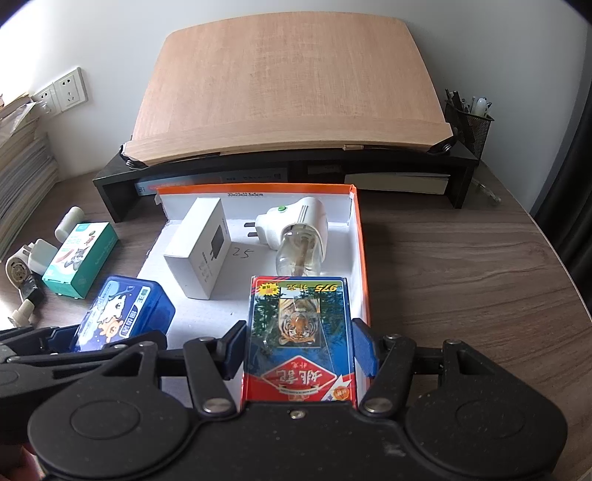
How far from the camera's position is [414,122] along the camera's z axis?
0.26 metres

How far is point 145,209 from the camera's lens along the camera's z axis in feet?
1.16

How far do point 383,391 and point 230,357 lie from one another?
62 millimetres

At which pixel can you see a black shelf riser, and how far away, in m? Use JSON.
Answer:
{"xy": [110, 184], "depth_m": 0.310}

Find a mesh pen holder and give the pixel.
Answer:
[468, 122]

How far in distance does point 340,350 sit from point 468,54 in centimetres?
55.0

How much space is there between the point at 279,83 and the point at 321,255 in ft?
0.72

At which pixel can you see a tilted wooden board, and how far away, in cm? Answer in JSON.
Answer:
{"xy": [289, 81], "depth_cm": 28.4}

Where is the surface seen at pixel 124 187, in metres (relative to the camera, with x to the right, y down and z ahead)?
(-0.253, -0.106, 0.339)

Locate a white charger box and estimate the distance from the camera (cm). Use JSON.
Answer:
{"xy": [201, 248], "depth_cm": 22.1}

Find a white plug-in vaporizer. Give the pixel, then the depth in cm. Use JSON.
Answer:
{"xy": [296, 232], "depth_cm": 23.0}

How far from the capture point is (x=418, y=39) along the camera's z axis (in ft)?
1.06

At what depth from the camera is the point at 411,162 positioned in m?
0.28

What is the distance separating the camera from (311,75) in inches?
11.19

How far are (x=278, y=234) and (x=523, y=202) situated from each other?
2.408 feet

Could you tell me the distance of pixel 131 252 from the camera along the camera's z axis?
29.6 cm

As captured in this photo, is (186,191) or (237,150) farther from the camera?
(186,191)

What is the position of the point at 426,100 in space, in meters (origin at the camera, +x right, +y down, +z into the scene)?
(0.162, -0.199, 0.276)

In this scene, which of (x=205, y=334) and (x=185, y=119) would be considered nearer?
(x=205, y=334)

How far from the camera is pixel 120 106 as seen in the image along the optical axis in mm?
399

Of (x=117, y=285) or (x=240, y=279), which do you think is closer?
(x=117, y=285)

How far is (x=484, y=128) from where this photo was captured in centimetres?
35.5
